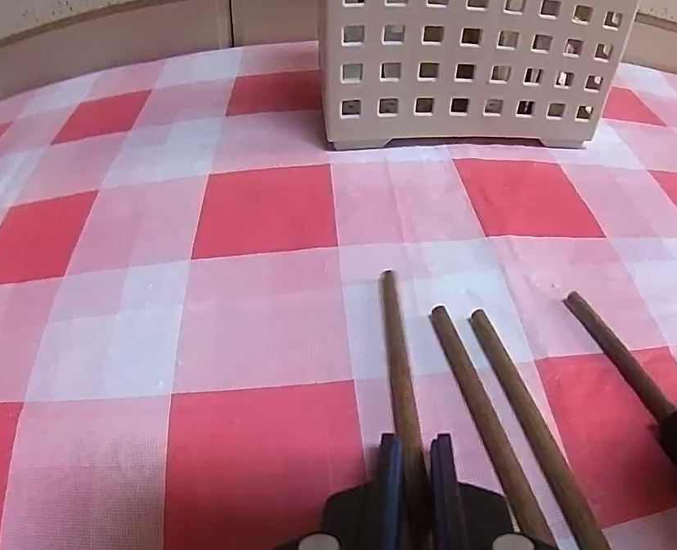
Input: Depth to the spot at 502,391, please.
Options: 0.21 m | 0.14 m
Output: 0.14 m
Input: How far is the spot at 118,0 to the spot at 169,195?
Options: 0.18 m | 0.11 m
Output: 0.18 m
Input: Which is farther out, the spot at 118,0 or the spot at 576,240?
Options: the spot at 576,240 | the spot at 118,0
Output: the spot at 118,0
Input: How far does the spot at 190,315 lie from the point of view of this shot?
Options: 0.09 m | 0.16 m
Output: 0.16 m
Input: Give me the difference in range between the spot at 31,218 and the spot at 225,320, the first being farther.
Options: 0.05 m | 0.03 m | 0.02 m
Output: 0.05 m
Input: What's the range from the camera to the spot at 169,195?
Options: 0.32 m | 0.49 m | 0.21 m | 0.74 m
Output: 0.21 m
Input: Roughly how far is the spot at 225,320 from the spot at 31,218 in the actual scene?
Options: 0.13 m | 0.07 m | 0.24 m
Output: 0.13 m
